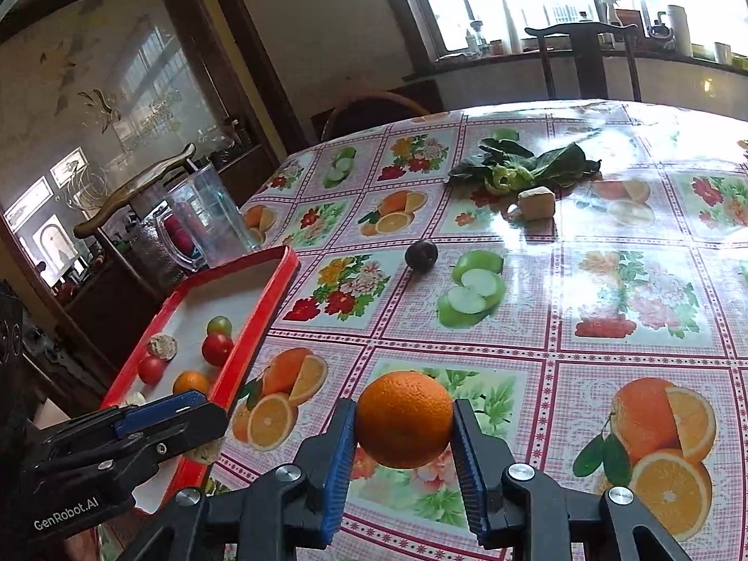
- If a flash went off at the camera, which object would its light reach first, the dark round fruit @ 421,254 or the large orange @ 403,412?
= the large orange
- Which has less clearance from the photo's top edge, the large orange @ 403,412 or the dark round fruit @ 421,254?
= the dark round fruit
